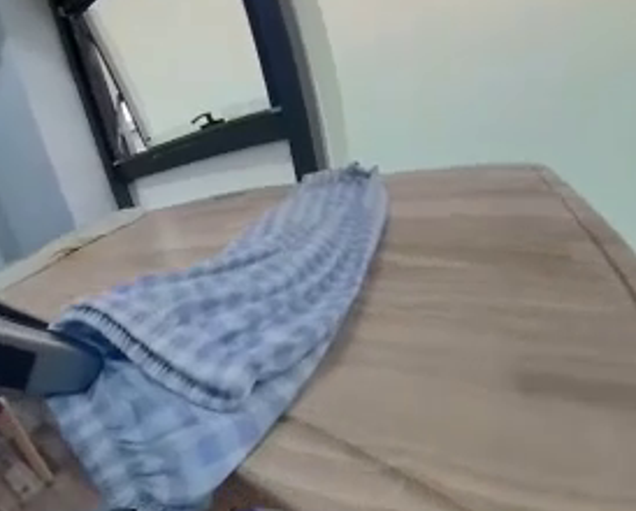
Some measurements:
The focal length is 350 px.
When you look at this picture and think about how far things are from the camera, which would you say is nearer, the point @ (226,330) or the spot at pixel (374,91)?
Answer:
point @ (226,330)
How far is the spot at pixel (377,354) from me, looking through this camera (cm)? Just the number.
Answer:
20.3
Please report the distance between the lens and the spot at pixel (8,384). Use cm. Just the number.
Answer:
10.1
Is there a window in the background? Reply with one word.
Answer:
Yes
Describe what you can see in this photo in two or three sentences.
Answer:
A long piece of checked cloth lies across a wooden surface, with one end folded over and hanging off the near edge. Part of a gripper shows at the left edge. Behind the surface are a pale wall and a window with a dark frame.
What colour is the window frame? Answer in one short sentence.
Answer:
The window frame is a very dark grey, close to black.
